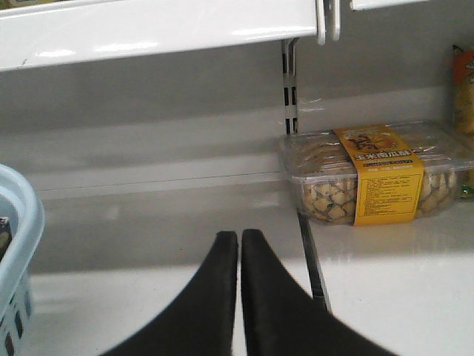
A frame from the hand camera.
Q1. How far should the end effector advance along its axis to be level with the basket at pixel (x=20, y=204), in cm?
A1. About 13.1 cm.

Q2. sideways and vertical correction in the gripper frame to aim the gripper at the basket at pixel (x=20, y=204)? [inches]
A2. 6.0 in left, 1.8 in down.

